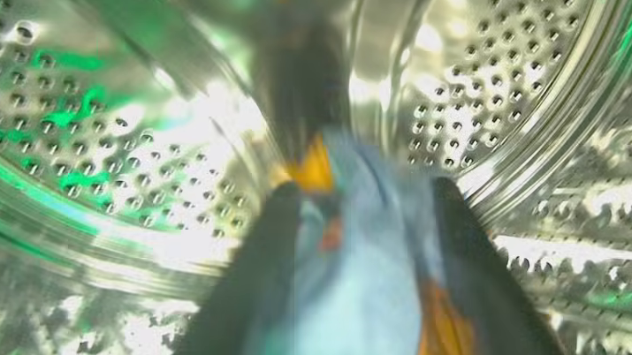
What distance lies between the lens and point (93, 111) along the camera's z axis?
31.7cm

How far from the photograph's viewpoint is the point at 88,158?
33.7 cm

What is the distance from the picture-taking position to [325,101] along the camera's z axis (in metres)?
0.285

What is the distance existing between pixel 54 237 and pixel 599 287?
0.374 meters

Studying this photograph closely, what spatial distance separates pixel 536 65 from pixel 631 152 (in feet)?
0.292

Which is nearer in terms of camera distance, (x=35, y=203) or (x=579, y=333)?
(x=579, y=333)

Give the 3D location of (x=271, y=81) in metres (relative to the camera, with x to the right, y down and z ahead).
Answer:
(-0.029, -0.063, 0.289)

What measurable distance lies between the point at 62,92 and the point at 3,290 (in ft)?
0.430

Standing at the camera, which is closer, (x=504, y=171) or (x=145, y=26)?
(x=145, y=26)

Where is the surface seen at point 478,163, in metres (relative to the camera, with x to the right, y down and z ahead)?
(0.131, -0.010, 0.343)

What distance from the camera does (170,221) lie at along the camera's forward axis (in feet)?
1.215

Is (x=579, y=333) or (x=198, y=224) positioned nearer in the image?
(x=579, y=333)

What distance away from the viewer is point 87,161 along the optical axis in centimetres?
33.9

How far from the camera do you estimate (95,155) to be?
337mm

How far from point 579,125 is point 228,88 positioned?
256 millimetres

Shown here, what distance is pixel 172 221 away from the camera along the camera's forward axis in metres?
0.370

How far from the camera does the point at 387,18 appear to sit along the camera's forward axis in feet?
0.852
